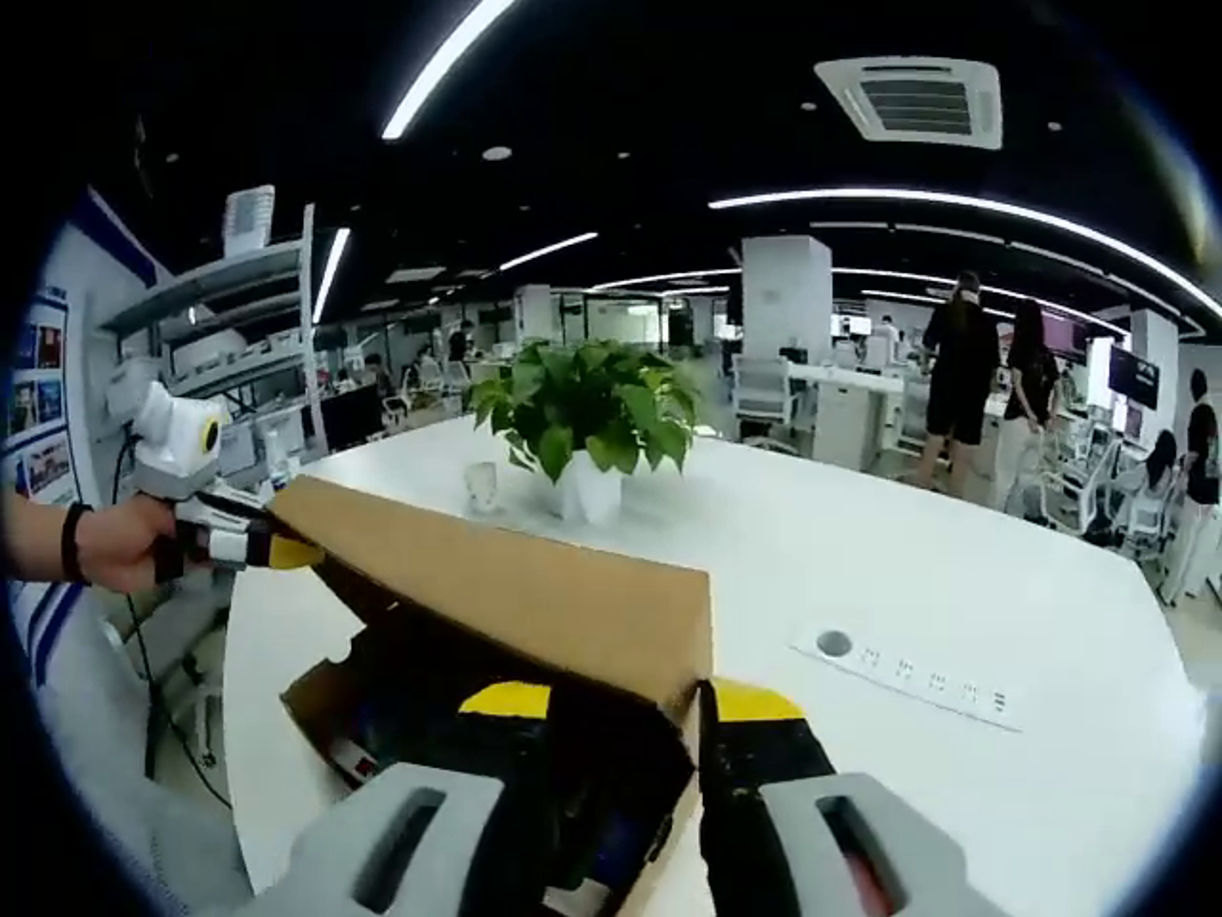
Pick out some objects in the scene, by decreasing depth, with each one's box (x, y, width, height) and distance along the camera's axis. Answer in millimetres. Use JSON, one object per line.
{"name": "white office chair", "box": [443, 361, 29, 34], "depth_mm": 4987}
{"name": "white office chair", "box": [418, 355, 27, 39], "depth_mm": 4985}
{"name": "white office chair", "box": [832, 338, 25, 31], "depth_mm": 4446}
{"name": "white office chair", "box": [861, 332, 33, 41], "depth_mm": 4209}
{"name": "white office chair", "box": [733, 355, 63, 71], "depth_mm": 3021}
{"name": "white desk", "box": [789, 363, 116, 32], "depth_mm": 2504}
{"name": "computer monitor", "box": [321, 384, 63, 69], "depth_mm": 2069}
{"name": "green potted plant", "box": [472, 340, 225, 182], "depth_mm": 572}

